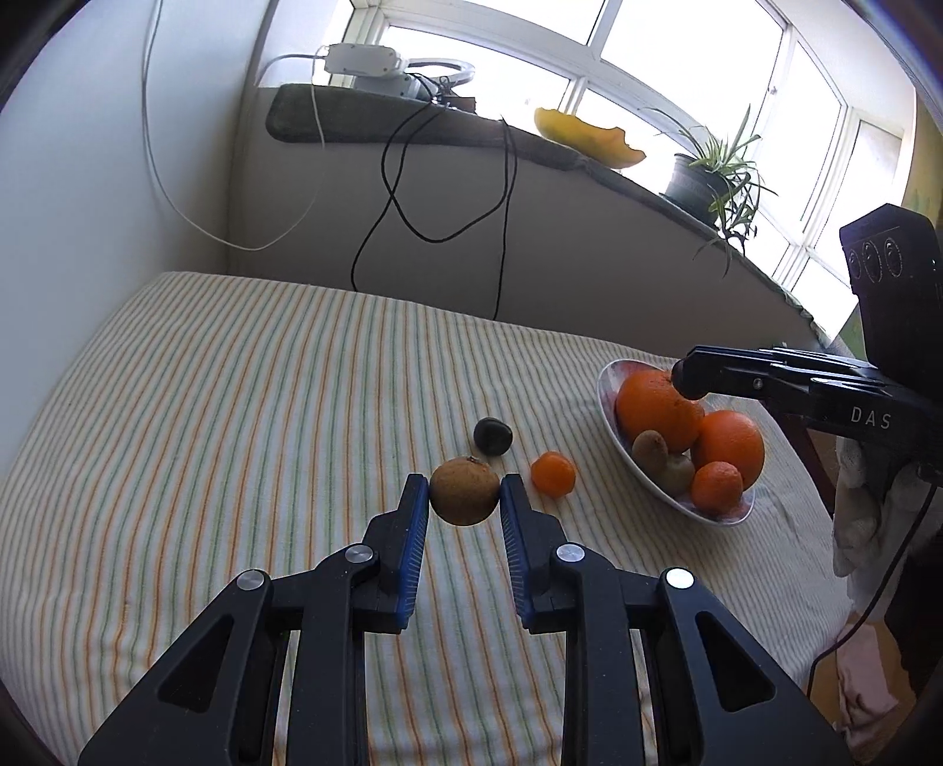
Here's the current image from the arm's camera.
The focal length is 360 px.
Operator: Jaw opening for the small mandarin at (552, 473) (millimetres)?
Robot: Approximately 28 mm
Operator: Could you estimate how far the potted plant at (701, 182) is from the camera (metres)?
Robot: Approximately 0.456 m
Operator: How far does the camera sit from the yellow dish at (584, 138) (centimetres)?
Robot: Approximately 40.8 cm
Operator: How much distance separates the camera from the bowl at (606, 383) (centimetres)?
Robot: Approximately 27.4 cm
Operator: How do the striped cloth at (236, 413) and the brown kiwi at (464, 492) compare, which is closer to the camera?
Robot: The brown kiwi
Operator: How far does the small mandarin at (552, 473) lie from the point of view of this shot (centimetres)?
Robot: Approximately 20.4 cm
